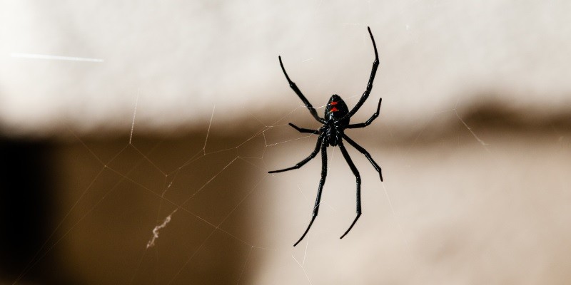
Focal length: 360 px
| depth to the black widow spider @ (334, 136) (centimeters) | 6.3 |
| est. length of the black widow spider @ (334, 136) (centimeters) | 4.0 |
| object width the black widow spider @ (334, 136) (centimeters) | 1.7 |
